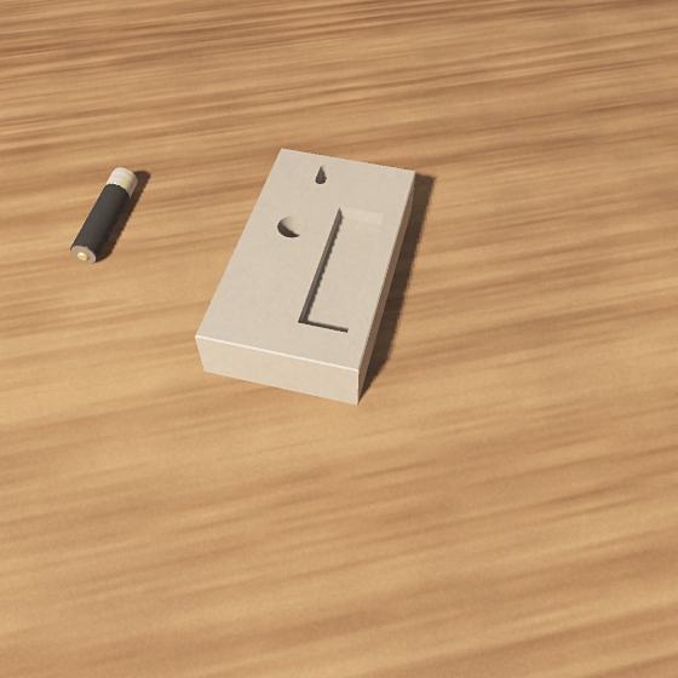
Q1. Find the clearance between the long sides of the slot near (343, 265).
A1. 0.017 m

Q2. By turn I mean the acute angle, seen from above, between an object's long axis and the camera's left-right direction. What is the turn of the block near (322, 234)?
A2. 76°

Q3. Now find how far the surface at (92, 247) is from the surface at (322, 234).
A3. 0.088 m

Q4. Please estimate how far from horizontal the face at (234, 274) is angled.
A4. 0°

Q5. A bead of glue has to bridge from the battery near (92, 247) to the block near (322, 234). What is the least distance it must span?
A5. 0.056 m

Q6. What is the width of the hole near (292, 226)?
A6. 0.011 m

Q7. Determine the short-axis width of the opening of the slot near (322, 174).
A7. 0.004 m

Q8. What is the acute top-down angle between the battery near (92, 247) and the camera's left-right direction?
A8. 79°

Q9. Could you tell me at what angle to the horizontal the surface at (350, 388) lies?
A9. 90°

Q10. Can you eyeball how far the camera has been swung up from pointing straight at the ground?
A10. 36°

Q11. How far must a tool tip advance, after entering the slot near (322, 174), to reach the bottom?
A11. 0.007 m

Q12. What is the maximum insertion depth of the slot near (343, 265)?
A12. 0.005 m

